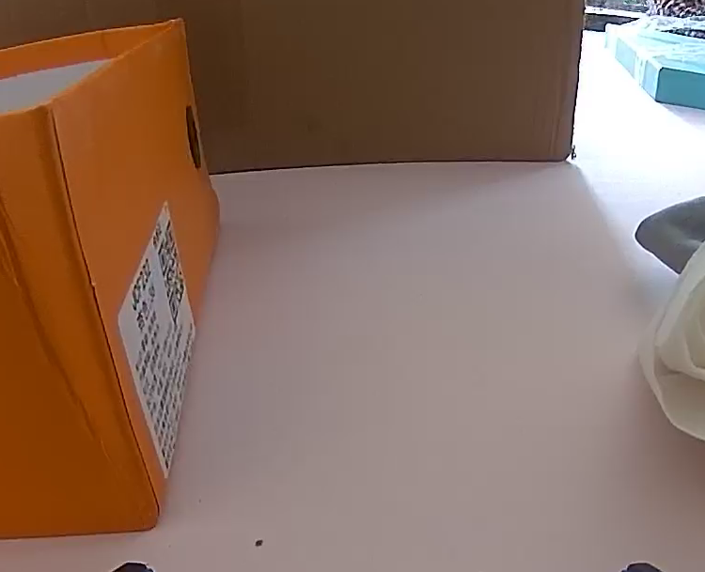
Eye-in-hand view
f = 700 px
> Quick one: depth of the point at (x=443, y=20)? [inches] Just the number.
14.1
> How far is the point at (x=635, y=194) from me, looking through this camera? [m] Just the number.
0.362
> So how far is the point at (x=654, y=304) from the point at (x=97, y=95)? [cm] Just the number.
20.9
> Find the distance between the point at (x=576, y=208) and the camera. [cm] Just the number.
34.1
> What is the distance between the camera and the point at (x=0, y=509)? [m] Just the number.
0.155
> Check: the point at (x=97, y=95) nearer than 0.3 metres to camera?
Yes
